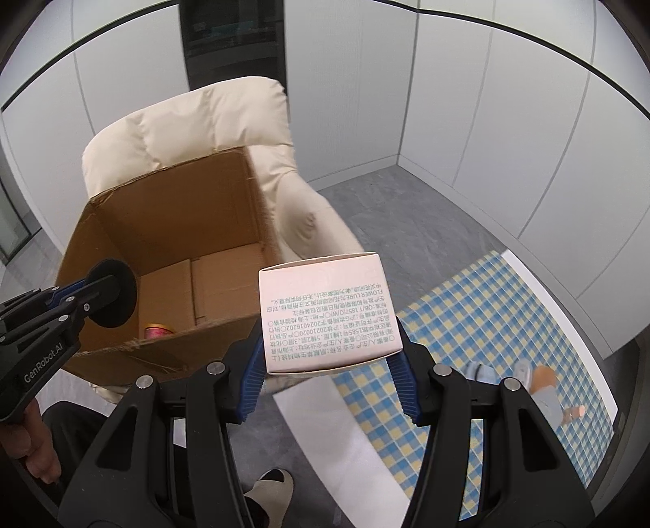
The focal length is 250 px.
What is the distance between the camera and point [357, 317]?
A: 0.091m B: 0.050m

A

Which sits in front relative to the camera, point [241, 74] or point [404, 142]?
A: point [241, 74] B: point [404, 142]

A

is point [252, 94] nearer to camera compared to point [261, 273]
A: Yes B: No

B

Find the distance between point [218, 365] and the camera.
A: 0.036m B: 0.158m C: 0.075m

C

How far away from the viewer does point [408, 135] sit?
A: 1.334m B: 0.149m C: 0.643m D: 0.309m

A

